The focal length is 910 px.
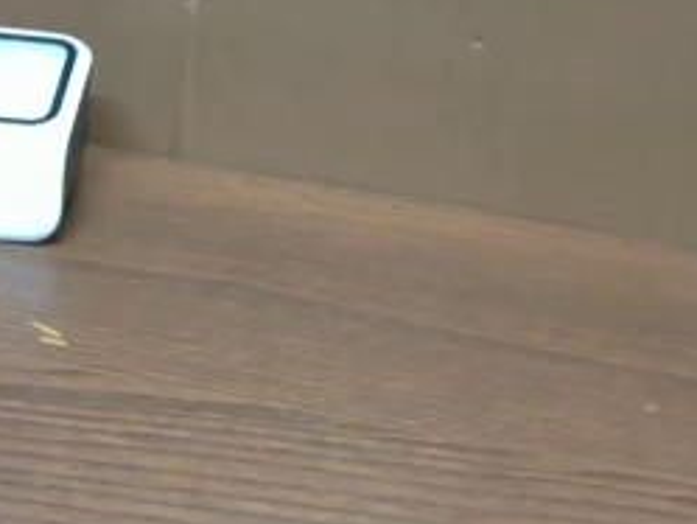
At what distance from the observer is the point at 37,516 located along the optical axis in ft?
1.120

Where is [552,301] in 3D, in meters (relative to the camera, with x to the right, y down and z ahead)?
(0.120, 0.022, 0.537)

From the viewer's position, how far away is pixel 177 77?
62.4 cm

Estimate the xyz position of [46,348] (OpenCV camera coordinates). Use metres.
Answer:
(-0.143, 0.041, 0.432)

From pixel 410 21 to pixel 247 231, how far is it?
174mm

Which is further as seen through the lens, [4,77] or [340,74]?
[340,74]

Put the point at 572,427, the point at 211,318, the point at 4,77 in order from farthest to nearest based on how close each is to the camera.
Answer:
the point at 4,77 → the point at 211,318 → the point at 572,427

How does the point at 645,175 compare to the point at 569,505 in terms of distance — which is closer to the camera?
the point at 569,505

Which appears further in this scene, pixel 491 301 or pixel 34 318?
pixel 491 301

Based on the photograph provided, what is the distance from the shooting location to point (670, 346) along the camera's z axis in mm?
510

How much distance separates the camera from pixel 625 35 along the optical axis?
1.883ft

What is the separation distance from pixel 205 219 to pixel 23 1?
8.23 inches

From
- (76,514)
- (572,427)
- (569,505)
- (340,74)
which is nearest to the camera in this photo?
(76,514)

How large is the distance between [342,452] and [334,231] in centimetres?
21.0

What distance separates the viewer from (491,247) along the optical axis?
59.0 centimetres

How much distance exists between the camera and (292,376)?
438 mm

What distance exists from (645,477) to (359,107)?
1.030ft

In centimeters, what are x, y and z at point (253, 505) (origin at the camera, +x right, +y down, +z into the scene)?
(-3.7, 9.4, 36.1)

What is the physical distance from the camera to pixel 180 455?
381 mm

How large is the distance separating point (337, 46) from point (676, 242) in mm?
271

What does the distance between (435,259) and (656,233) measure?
0.174 m

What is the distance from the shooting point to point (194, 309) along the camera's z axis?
0.479m

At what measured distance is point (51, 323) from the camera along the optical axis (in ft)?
1.471
